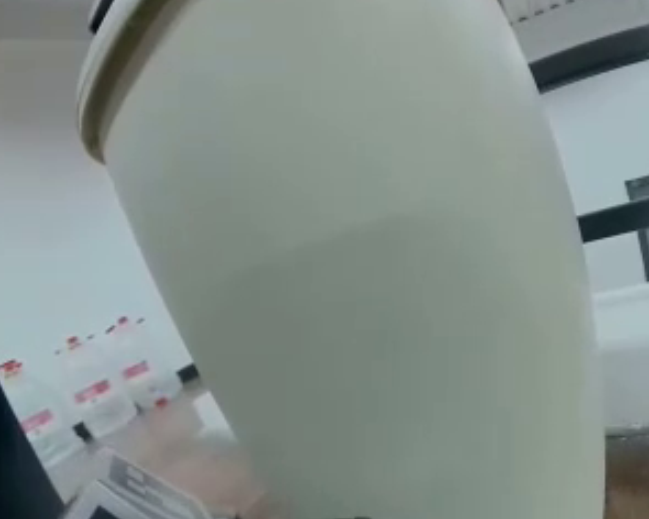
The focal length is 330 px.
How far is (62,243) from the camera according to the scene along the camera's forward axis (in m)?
1.923

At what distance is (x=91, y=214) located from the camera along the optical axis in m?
2.120

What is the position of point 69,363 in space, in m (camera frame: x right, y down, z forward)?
(-1.518, 0.523, 1.662)

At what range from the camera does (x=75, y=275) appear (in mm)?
1906

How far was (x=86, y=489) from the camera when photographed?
7.8 centimetres

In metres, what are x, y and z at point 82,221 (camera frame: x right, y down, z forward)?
(-1.609, -0.330, 2.061)

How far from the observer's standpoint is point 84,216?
2.082m

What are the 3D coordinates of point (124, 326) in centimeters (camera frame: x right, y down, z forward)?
(-129.7, 37.4, 198.0)

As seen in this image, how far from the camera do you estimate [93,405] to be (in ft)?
5.389

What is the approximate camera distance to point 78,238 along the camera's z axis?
2.003 meters

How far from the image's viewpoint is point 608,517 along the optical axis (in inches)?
6.03

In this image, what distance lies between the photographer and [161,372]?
200.7 cm
